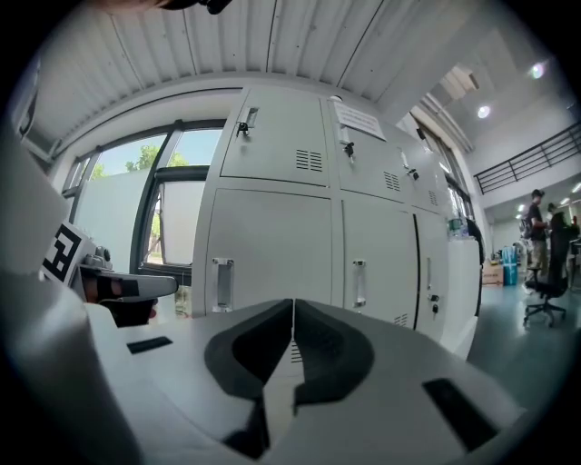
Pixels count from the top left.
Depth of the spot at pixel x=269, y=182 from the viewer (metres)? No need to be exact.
0.29
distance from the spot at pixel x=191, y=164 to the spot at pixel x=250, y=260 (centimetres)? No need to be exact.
136
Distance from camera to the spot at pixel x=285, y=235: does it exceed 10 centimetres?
Yes
